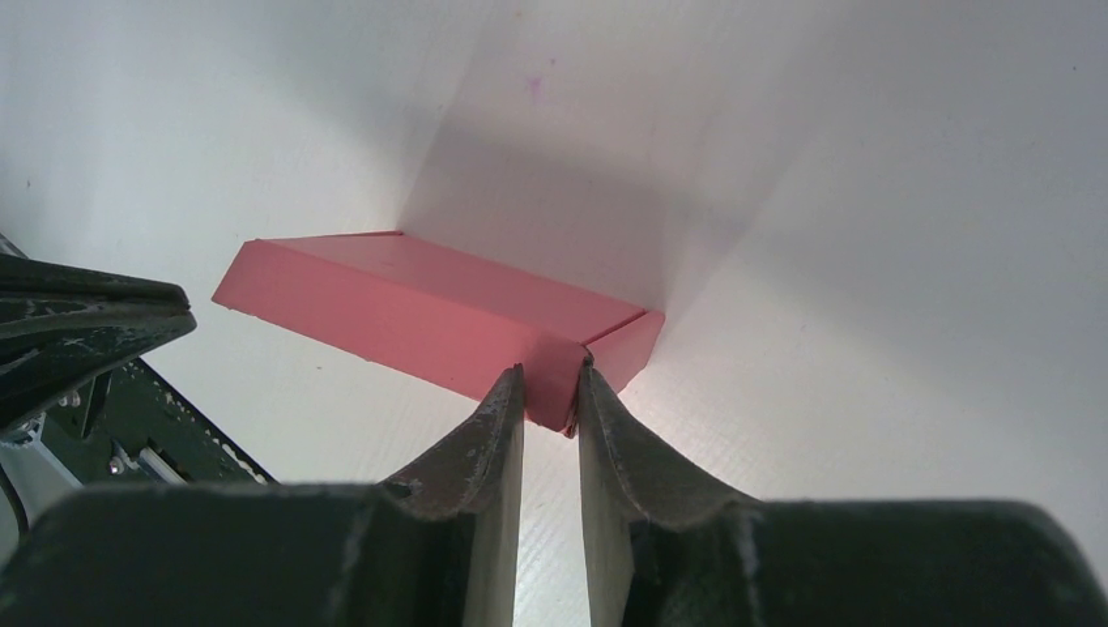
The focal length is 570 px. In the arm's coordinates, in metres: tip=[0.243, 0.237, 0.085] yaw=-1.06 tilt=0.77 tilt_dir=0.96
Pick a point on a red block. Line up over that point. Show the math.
Red block: pixel (425, 307)
Going straight down, the gripper lands at: (552, 377)
Error right in the image ≈ -0.041 m
Error up in the image ≈ 0.015 m
Image right, in the arm's axes = (cos(yaw), sin(yaw)) = (cos(-1.06), sin(-1.06)) = (0.489, -0.872)
Image up, in the arm's axes = (-sin(yaw), cos(yaw)) = (0.872, 0.489)
Move = error right * image right + error up * image up = -0.041 * (0.489, -0.872) + 0.015 * (0.872, 0.489) = (-0.007, 0.043) m
Goal = tip + move = (0.243, 0.237) + (-0.007, 0.043) = (0.236, 0.280) m
Length of the move = sqrt((-0.007)^2 + 0.043^2) = 0.044 m
Lined up to begin with (within 0.02 m)? 0.044 >= 0.02, so no
